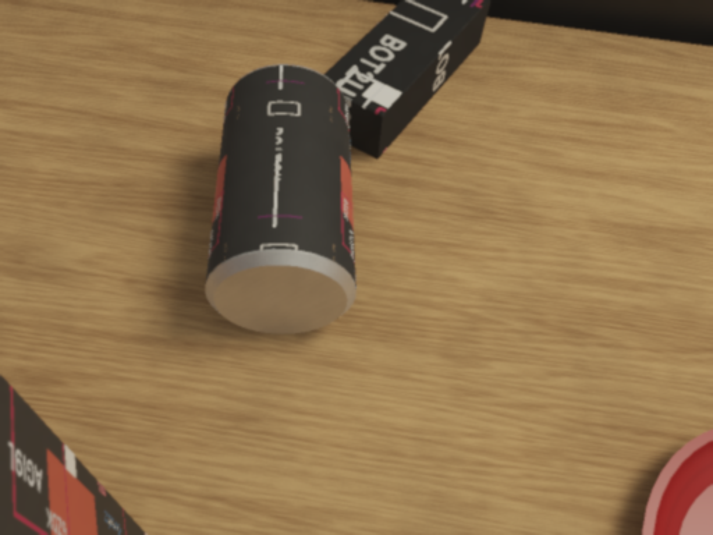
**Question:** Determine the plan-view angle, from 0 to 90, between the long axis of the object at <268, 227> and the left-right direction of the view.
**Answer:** 88°

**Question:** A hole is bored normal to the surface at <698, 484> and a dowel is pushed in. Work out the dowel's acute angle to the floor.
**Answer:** 59°

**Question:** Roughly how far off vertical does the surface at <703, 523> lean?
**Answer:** 90°

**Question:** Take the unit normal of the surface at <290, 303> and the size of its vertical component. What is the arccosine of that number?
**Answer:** 90°

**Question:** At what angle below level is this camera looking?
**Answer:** 56°

